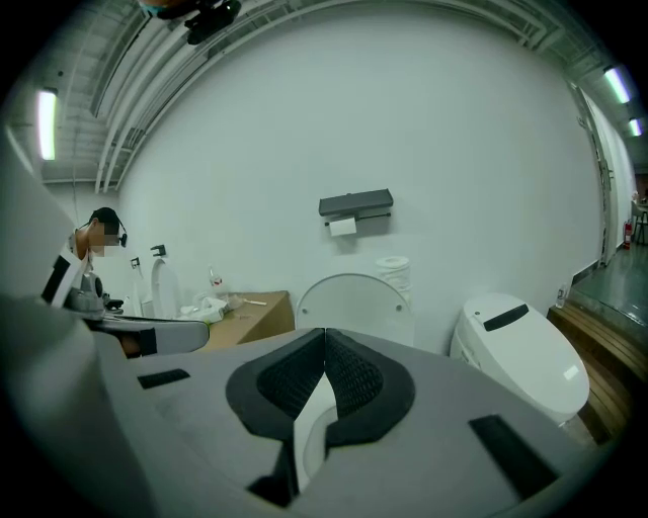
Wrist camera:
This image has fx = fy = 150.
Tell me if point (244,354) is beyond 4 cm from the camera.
Yes

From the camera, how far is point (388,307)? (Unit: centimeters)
38.9 cm

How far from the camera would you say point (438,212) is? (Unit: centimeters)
56.0 cm

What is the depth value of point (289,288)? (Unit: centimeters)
79.6 cm

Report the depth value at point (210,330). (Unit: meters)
0.504 m

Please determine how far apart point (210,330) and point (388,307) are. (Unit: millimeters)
680 mm

